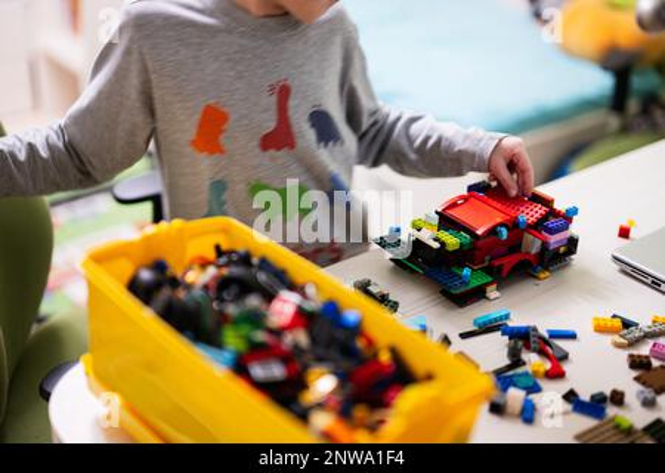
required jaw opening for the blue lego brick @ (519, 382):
1.4 centimetres
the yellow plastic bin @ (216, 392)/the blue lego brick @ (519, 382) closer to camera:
the yellow plastic bin
